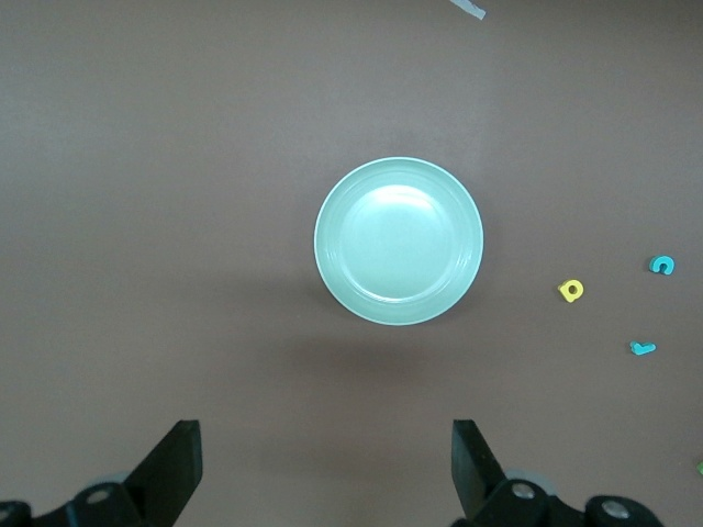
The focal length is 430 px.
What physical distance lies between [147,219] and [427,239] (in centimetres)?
34.8

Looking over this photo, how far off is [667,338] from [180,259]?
0.618 m

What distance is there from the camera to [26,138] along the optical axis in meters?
0.521

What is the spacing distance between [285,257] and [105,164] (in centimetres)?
24.9

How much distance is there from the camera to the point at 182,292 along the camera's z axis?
0.541 metres

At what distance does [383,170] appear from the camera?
49.6 centimetres

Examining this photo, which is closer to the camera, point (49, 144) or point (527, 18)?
point (527, 18)

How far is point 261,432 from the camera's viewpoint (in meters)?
0.564

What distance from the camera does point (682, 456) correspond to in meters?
0.548

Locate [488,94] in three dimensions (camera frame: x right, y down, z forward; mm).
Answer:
(156, -202, 494)

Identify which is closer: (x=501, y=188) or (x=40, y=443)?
(x=501, y=188)

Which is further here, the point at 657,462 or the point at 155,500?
the point at 657,462

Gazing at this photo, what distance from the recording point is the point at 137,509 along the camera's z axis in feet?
0.350

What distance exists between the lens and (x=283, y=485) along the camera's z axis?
1.882 ft

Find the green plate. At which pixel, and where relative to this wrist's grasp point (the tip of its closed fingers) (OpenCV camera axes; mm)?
[398,242], offset (63, -94, 352)

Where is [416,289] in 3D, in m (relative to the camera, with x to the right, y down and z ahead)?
(0.076, 0.026, 0.521)

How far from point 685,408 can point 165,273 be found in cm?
68.5

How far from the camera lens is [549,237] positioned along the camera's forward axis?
1.690 feet
